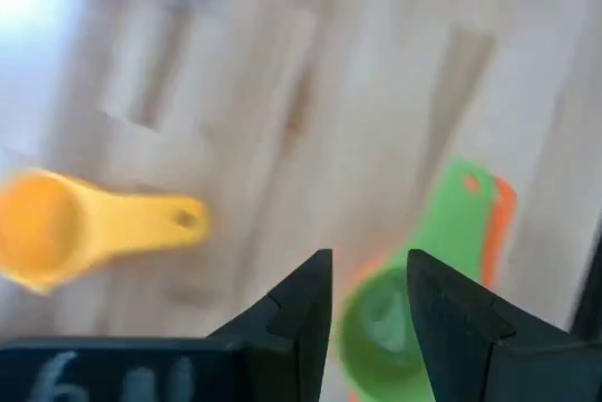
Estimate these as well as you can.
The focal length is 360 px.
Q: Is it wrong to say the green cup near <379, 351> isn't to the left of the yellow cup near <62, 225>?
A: no
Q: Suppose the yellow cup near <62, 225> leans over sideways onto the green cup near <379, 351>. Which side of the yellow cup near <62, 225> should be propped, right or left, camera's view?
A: right
